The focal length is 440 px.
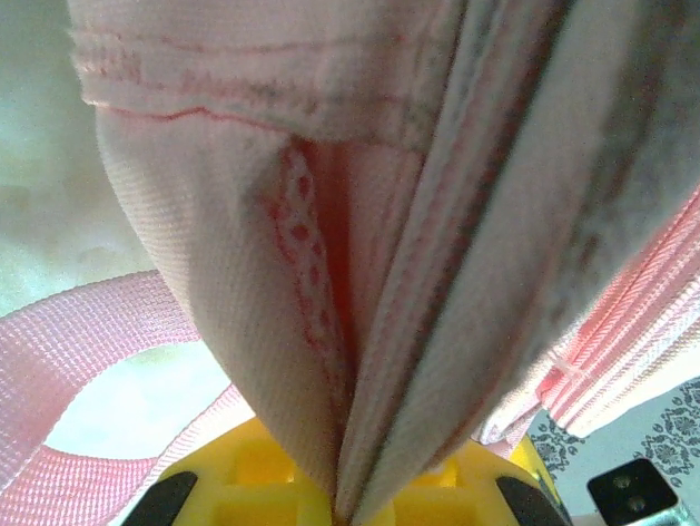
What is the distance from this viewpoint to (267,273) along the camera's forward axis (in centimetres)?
6.2

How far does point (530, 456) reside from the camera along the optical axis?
25.3 cm

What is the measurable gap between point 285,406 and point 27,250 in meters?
0.088

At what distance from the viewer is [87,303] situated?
0.402ft

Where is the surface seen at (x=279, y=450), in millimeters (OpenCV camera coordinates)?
(-12, 31, 72)

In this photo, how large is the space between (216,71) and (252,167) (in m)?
0.018

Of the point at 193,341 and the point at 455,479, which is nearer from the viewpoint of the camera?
the point at 455,479

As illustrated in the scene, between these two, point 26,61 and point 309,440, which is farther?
point 26,61

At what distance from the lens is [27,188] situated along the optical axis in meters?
0.102

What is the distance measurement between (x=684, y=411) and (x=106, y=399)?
894mm

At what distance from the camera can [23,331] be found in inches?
4.35

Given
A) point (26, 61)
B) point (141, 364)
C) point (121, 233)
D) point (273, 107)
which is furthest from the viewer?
point (141, 364)

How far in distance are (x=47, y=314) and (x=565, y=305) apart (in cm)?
12.5

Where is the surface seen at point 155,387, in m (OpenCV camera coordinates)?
(-0.072, 0.046, 0.160)

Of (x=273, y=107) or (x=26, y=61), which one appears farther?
(x=26, y=61)

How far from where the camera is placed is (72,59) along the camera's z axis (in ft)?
0.315

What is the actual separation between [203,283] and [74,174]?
0.066 m

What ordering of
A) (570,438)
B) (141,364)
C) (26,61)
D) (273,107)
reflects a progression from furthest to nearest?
(570,438), (141,364), (26,61), (273,107)

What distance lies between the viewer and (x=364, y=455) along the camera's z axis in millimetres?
60

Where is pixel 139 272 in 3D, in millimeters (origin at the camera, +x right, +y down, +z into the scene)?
(-64, 3, 132)

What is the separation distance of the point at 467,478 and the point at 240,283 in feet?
0.143

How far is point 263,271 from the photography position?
62 mm

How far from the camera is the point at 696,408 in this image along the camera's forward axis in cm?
73.0
